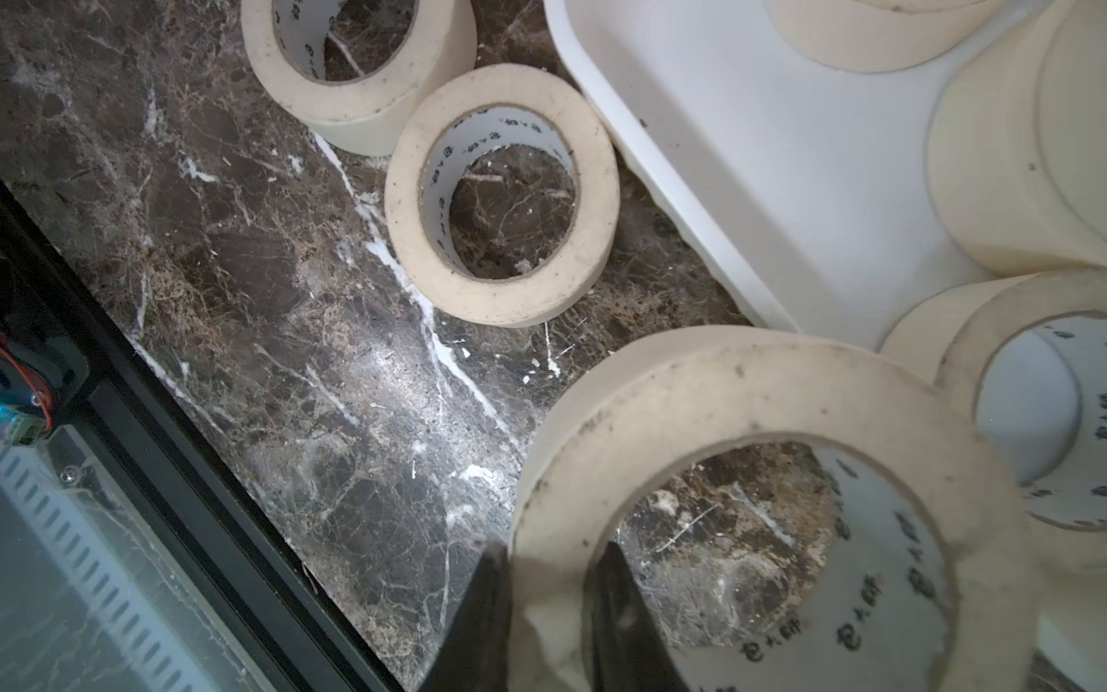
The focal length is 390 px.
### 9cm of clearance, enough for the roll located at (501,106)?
no

